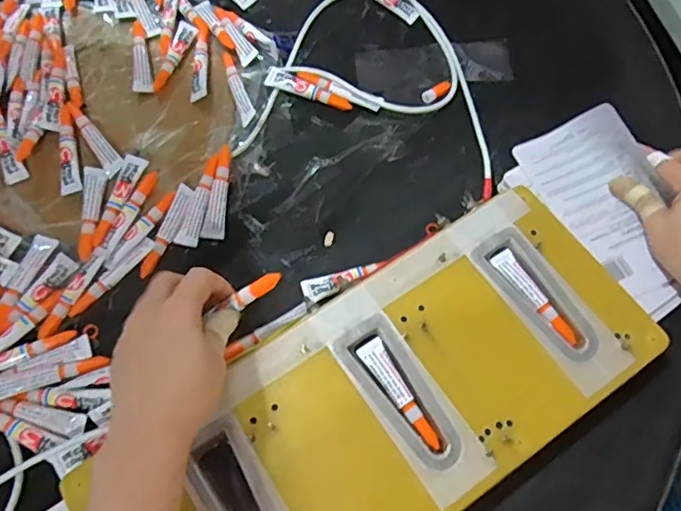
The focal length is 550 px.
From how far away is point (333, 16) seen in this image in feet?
1.92

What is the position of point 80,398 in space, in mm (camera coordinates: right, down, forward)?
(-196, 108, 417)

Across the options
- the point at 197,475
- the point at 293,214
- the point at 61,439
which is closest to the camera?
the point at 197,475

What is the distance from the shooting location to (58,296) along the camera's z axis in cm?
45.3

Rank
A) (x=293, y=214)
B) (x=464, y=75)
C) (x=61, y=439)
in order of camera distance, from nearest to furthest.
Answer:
1. (x=61, y=439)
2. (x=293, y=214)
3. (x=464, y=75)

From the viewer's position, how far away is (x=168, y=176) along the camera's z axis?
1.623ft

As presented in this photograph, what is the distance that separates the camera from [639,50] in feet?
1.89

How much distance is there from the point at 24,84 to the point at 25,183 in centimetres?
10.7

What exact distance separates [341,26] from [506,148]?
21.9 cm

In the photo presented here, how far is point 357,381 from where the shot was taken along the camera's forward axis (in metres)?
0.40

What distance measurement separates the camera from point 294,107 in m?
0.54

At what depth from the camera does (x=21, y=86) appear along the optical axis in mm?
526

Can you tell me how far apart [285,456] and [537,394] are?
0.18 m

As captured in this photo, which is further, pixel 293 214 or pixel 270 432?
pixel 293 214

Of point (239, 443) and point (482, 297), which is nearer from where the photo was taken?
point (239, 443)

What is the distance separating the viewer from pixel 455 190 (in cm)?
50.2

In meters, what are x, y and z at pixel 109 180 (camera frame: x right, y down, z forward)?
(-0.204, -0.067, 0.490)

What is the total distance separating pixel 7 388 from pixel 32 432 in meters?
0.04

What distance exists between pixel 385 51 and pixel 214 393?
39.3cm

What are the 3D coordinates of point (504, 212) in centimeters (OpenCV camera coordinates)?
(13.5, -3.5, 45.3)

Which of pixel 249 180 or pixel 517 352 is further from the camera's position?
pixel 249 180

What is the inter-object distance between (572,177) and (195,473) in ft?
1.30

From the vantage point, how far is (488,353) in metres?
0.41
